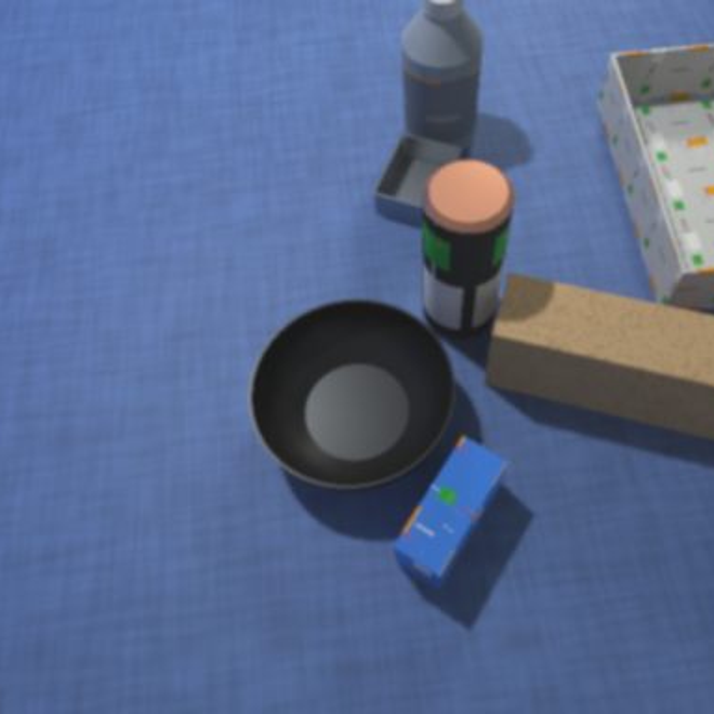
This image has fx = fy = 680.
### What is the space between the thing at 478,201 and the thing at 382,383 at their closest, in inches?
0.7

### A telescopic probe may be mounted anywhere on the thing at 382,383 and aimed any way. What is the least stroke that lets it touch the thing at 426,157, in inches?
4.0

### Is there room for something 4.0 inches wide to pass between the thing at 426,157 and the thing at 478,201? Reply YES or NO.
NO.

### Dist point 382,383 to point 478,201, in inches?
6.0

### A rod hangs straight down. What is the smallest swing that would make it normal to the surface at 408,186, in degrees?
0

